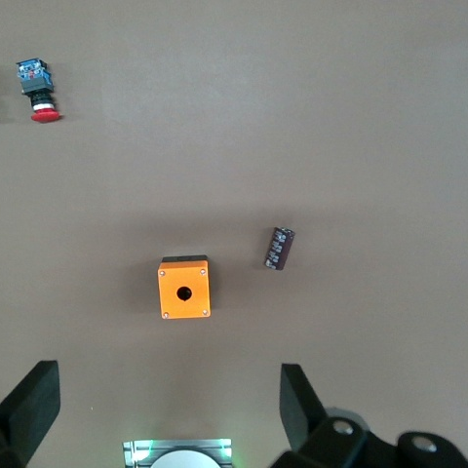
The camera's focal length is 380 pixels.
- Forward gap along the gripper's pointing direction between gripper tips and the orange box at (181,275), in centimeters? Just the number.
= 38.0
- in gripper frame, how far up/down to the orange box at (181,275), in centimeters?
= down by 4.2
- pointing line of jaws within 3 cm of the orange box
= Nope
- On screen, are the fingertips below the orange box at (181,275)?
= Yep
